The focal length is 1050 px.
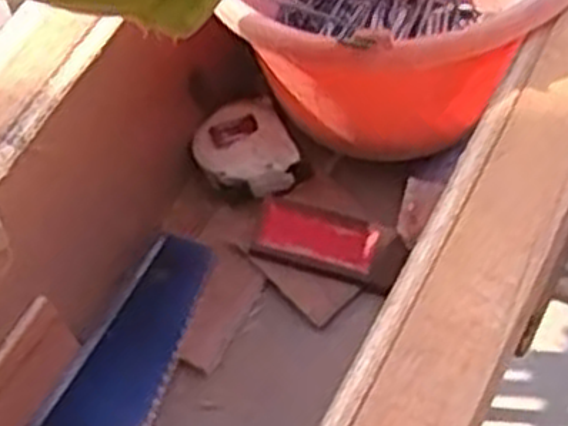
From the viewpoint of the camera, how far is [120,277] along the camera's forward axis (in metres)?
0.717

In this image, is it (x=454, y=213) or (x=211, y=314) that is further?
(x=211, y=314)

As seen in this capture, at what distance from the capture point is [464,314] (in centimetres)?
49.1

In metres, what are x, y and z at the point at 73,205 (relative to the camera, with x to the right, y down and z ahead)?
(-0.146, -0.005, 0.724)

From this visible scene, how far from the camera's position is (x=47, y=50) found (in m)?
0.573

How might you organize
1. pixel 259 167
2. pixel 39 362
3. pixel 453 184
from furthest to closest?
pixel 259 167
pixel 39 362
pixel 453 184

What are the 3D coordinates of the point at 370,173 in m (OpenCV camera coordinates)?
(0.059, -0.028, 0.723)

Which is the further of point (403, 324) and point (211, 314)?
point (211, 314)

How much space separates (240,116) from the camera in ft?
2.369

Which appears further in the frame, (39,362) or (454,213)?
(39,362)

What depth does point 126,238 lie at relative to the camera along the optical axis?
0.724 metres

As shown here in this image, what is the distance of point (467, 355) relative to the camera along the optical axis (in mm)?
476

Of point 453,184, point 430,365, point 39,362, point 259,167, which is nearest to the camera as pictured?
point 430,365

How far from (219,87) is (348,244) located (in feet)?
0.466

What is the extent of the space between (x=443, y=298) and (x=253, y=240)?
227 millimetres

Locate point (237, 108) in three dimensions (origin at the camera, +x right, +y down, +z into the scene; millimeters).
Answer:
(-32, -72, 721)

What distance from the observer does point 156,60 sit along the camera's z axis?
2.386 ft

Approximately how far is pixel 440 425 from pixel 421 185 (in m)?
0.276

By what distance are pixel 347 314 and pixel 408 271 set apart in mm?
185

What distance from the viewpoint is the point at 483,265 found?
1.638ft

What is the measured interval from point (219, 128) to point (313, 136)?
0.065 metres

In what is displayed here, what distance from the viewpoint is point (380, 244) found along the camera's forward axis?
698mm

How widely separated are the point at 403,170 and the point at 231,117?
123 millimetres
